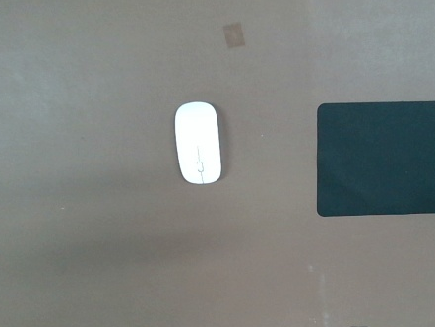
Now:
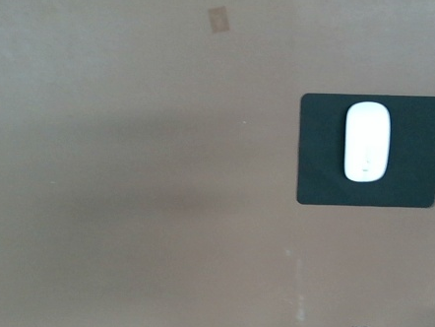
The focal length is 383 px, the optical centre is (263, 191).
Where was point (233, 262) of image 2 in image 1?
[254, 282]
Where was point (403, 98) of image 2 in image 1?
[417, 103]
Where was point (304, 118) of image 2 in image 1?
[321, 129]
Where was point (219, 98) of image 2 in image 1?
[236, 112]
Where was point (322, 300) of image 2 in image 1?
[347, 317]
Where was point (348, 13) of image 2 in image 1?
[360, 24]
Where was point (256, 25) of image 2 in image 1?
[271, 39]
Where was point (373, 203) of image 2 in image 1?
[394, 211]
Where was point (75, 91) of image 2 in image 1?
[88, 112]
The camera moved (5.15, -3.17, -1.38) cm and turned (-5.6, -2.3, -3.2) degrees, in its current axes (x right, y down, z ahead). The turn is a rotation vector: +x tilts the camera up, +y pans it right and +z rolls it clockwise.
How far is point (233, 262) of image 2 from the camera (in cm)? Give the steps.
In image 1: (254, 282)
Lens distortion: small
Without the rotation = (254, 282) rotated by (5.6, 2.3, 3.2) degrees = (265, 243)
Disparity in x = 265 - 233 = 32 px
Pixels from centre = 265 - 263 = 2 px
Depth = (focal length × move right - pixels from centre × move ahead) / disparity = (383 × 5.15 - 2 × (-1.38)) / 32 = (1972.45 - (-2.76)) / 32 = 1975.21 / 32 = 61.7 cm
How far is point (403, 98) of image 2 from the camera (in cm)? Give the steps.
In image 1: (417, 103)
Lens distortion: small
Without the rotation = (417, 103) rotated by (5.6, 2.3, 3.2) degrees = (446, 70)
Disparity in x = 446 - 403 = 43 px
Pixels from centre = 446 - 263 = 183 px
Depth = (focal length × move right - pixels from centre × move ahead) / disparity = (383 × 5.15 - 183 × (-1.38)) / 43 = (1972.45 - (-252.54)) / 43 = 2224.99 / 43 = 51.7 cm
